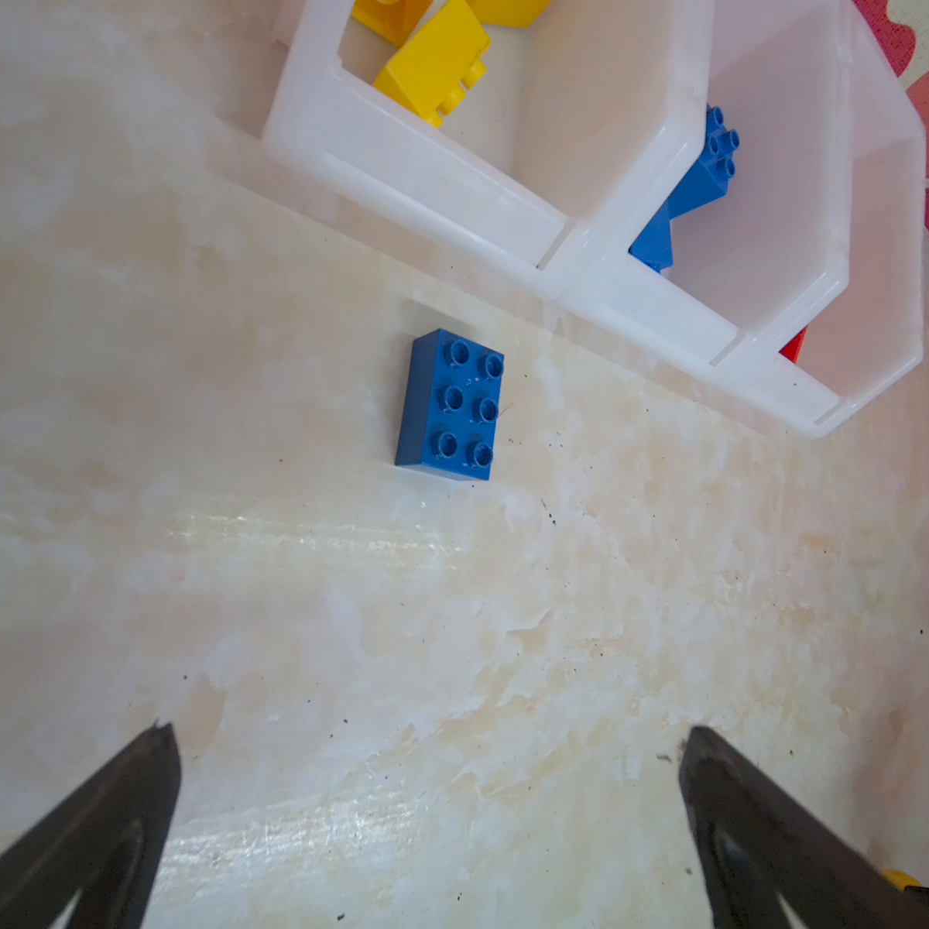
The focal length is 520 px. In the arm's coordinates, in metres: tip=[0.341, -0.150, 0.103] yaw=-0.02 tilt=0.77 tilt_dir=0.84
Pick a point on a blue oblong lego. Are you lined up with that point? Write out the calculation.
Blue oblong lego: pixel (450, 406)
Going straight down, the gripper lands at: (274, 640)
Error right in the image: about 0.056 m
Error up in the image: about 0.076 m
Image right, in the arm's axes = (cos(yaw), sin(yaw)) = (cos(-0.02), sin(-0.02)) = (1.000, -0.020)
Image up, in the arm's axes = (-sin(yaw), cos(yaw)) = (0.020, 1.000)
Move = error right * image right + error up * image up = 0.056 * (1.000, -0.020) + 0.076 * (0.020, 1.000) = (0.058, 0.075) m
Target = tip + move = (0.341, -0.150) + (0.058, 0.075) = (0.399, -0.075) m
Length of the move = sqrt(0.058^2 + 0.075^2) = 0.095 m
Lined up (within 0.02 m)? 0.095 >= 0.02, so no
